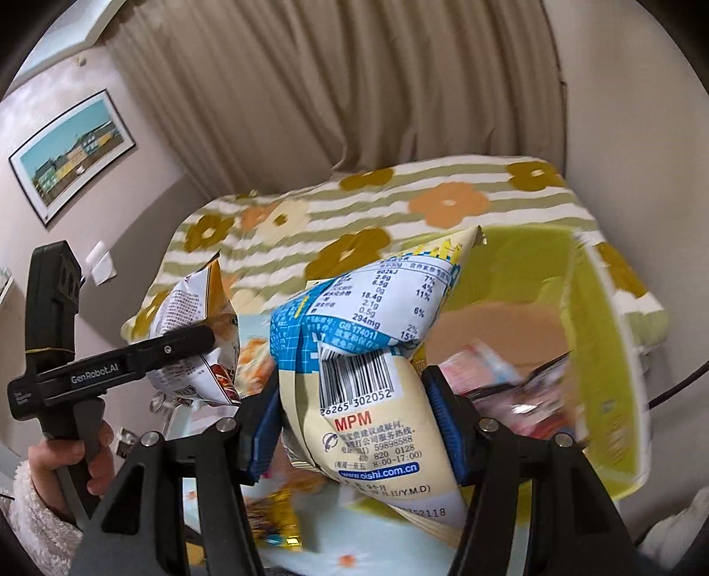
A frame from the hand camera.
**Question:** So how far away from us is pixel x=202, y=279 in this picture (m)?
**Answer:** 0.167 m or so.

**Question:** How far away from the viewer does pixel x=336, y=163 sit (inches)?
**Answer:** Looks like 52.6 in.

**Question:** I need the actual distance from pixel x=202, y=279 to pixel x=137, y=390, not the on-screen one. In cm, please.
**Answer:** Just about 155.1 cm.

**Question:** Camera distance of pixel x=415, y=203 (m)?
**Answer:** It's 0.952 m away.

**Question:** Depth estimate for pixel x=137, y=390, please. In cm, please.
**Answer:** I'd estimate 110.6 cm.

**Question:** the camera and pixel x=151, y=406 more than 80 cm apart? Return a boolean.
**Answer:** true

